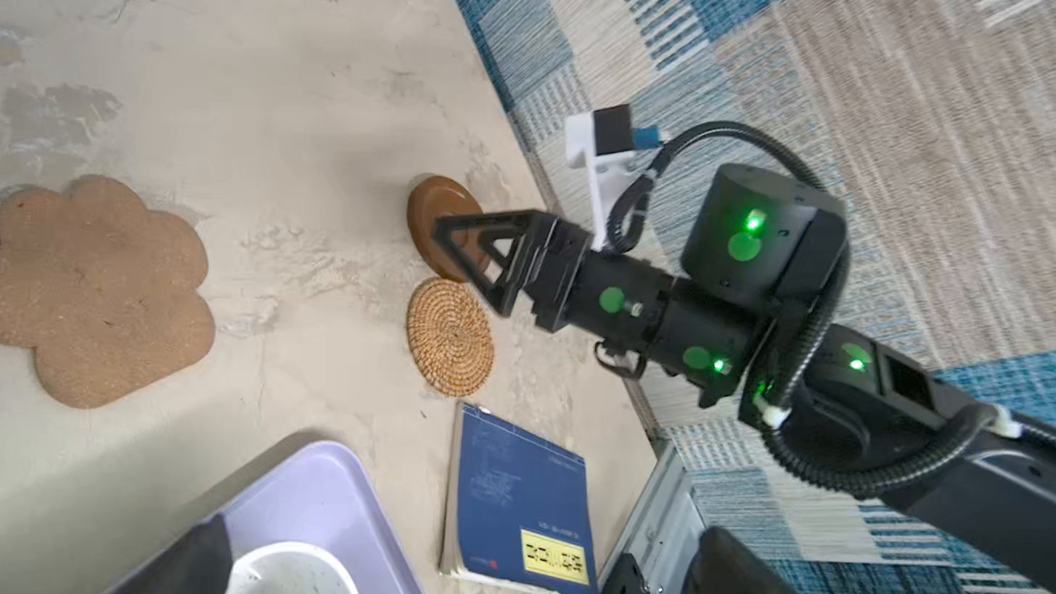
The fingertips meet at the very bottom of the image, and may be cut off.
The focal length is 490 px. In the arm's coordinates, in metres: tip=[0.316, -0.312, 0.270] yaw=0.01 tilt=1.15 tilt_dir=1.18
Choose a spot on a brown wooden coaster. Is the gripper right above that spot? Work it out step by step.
Brown wooden coaster: at (441, 197)
Going straight down, the gripper lands at: (136, 576)
Gap right in the image ≈ 0.182 m
Gap up in the image ≈ 0.321 m
Image right, in the arm's axes = (cos(yaw), sin(yaw)) = (cos(0.01), sin(0.01)) = (1.000, 0.010)
Image up, in the arm's axes = (-sin(yaw), cos(yaw)) = (-0.010, 1.000)
Move = gap right × image right + gap up × image up = 0.182 × (1.000, 0.010) + 0.321 × (-0.010, 1.000) = (0.179, 0.323) m
Target = tip + move = (0.316, -0.312) + (0.179, 0.323) = (0.495, 0.011) m
Distance to move = √(0.179² + 0.323²) = 0.369 m
Lined up (within 0.02 m)? 0.369 ≥ 0.02, so no
